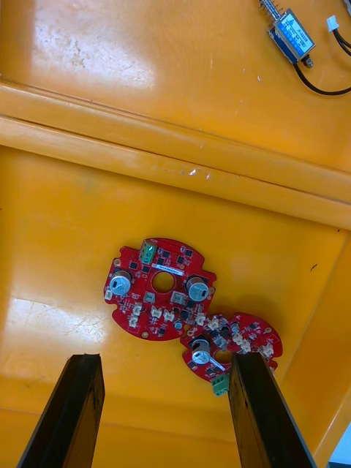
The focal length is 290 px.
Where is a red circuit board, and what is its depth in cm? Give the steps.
Position in the image: (183, 264)
Opposite edges: (109, 272), (208, 306)
Size in pixels = √((208 - 109)² + (306 - 272)²) = 105 px
Physical size ≈ 9.1 cm
Distance from the camera = focal length · physical size / size in pixels = 290 · 9.1 / 105 = 25.1 cm
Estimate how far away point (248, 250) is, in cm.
24.7
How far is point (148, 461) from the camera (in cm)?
28.6
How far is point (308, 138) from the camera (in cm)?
22.1
